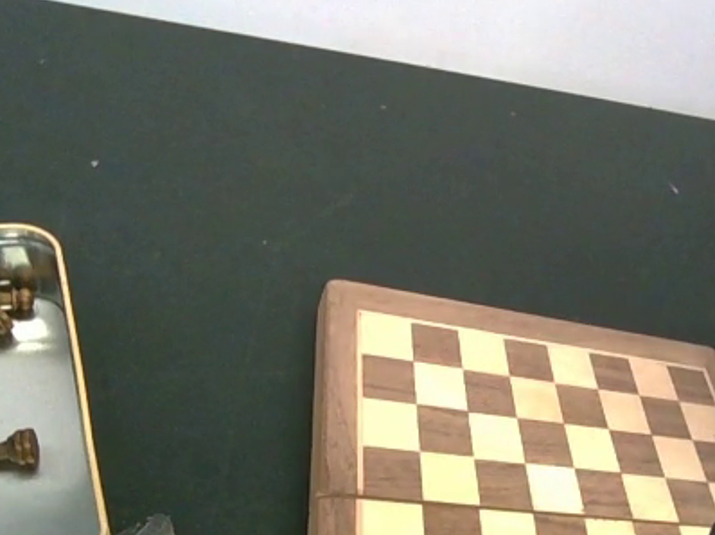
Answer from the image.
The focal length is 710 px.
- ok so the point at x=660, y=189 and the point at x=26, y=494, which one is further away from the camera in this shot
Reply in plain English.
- The point at x=660, y=189.
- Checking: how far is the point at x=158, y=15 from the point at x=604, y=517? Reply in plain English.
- Somewhere around 54.8 centimeters.
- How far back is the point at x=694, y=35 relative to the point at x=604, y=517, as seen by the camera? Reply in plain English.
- Something like 39.0 centimeters.
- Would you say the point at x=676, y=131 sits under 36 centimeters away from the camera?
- no
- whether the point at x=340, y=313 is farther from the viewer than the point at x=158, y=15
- no
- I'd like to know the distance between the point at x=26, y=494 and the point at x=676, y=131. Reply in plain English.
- Just about 70.3 centimeters.
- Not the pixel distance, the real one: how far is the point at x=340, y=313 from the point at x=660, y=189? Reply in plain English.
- Approximately 40.2 centimeters.
